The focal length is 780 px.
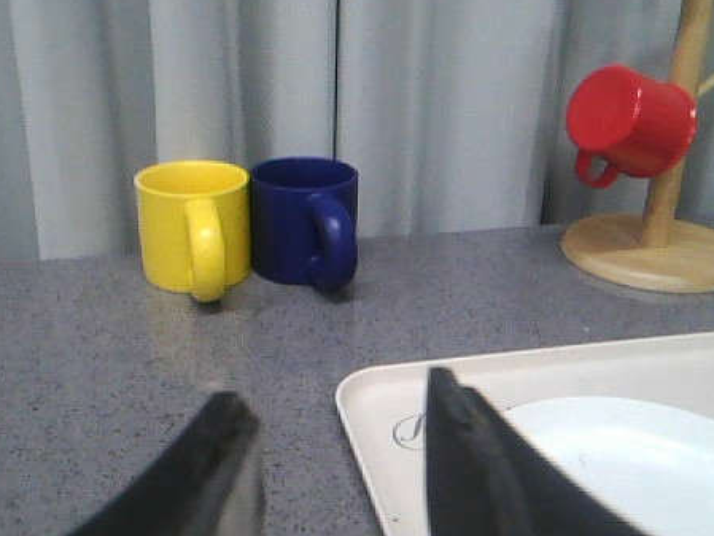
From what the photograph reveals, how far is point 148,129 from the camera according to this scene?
0.664 m

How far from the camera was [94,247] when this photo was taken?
2.219ft

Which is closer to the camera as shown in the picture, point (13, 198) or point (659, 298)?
point (659, 298)

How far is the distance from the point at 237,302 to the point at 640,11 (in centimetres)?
43.9

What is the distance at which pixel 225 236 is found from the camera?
0.596m

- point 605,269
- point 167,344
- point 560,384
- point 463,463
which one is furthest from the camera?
point 605,269

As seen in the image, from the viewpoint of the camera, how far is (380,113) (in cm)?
67.9

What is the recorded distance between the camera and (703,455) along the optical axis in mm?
417

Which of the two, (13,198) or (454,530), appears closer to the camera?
(454,530)

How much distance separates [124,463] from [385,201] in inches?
14.83

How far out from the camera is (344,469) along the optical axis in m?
0.419

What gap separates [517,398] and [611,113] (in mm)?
234

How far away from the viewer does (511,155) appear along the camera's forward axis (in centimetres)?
71.9

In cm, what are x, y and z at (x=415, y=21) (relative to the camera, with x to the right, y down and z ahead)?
(5.0, -20.8, 66.0)

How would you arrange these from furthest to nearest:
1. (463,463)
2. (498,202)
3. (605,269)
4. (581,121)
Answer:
(498,202) > (605,269) > (581,121) > (463,463)

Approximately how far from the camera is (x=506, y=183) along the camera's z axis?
0.732m

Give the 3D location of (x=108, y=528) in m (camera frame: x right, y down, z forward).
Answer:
(-0.025, 0.026, 0.078)

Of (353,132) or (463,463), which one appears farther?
(353,132)

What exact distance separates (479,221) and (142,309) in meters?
0.330

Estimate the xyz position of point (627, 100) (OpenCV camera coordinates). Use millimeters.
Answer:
(195, -121, 569)

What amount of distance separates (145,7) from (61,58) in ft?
0.257

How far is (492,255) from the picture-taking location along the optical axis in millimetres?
690

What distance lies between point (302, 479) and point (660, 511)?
0.178 meters
